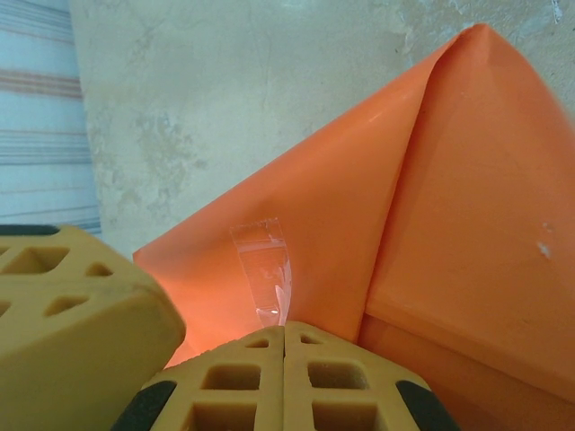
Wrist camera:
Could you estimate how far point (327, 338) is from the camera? 8.2 centimeters
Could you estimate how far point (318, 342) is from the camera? 8.1 centimeters
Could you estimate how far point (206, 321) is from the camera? 11.5 centimeters
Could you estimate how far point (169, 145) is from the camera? 39.1 centimeters
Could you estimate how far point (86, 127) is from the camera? 57.4 centimeters
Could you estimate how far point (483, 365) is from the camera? 6.6 centimeters
